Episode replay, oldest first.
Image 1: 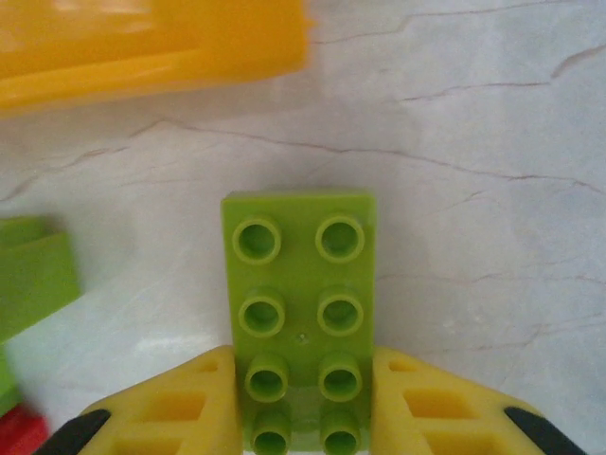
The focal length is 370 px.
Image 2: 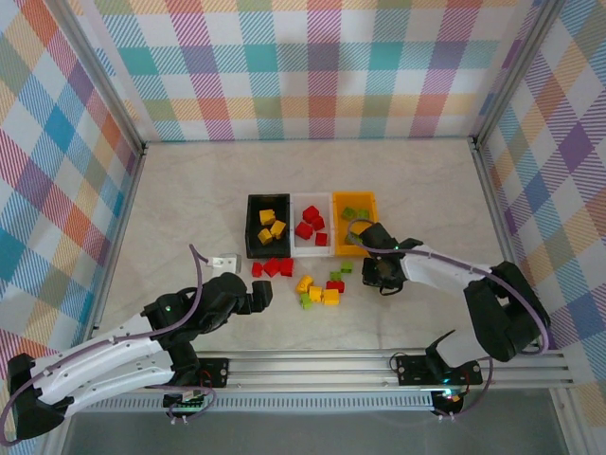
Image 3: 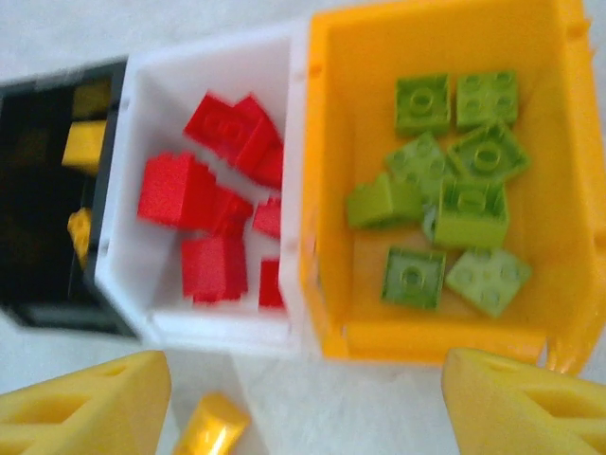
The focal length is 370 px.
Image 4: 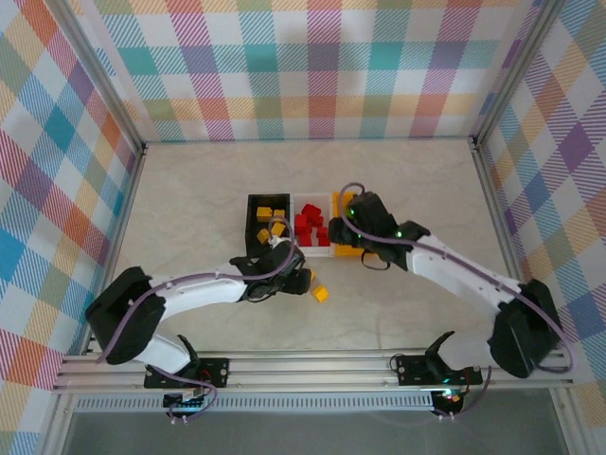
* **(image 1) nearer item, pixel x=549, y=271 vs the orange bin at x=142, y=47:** the orange bin at x=142, y=47
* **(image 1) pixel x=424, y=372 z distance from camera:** 7.6 cm
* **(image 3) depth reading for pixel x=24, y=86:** 26.3 cm
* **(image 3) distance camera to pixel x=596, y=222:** 13.6 cm
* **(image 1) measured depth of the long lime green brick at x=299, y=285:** 7.7 cm
